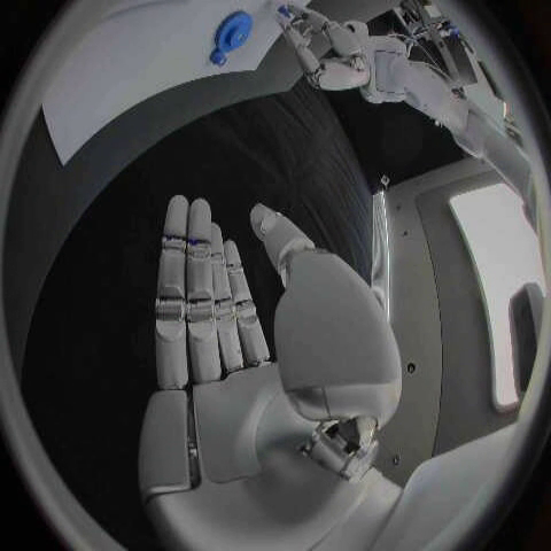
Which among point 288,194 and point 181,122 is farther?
point 288,194

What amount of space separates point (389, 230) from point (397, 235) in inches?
8.40

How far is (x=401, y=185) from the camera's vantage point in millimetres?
1995

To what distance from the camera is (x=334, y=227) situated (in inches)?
48.06

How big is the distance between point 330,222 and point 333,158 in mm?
699

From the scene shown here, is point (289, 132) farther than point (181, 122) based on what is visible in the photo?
Yes

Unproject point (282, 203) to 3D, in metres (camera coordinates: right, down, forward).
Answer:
(0.067, -0.311, 0.809)

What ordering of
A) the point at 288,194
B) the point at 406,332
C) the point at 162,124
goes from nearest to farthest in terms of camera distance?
the point at 162,124 → the point at 288,194 → the point at 406,332

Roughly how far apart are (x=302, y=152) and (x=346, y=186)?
81.9 centimetres

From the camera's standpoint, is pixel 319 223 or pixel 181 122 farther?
pixel 319 223

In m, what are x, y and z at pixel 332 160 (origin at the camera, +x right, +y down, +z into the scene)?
(0.641, -0.955, 1.364)

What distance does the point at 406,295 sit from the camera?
1292 mm

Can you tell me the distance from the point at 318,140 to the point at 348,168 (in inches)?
29.29

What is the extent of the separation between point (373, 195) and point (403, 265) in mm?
1743

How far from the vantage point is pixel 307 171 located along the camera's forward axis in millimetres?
1020

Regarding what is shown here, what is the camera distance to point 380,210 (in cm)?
227.1

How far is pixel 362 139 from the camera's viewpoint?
194.9 cm

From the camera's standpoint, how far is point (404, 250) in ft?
5.038

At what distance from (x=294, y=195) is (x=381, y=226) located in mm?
2074

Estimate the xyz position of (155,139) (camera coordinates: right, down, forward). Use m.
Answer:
(-0.202, -0.190, 0.185)

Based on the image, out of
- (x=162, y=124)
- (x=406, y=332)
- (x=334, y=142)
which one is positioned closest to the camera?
(x=162, y=124)

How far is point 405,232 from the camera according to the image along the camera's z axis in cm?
161.5

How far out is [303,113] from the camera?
1109 mm
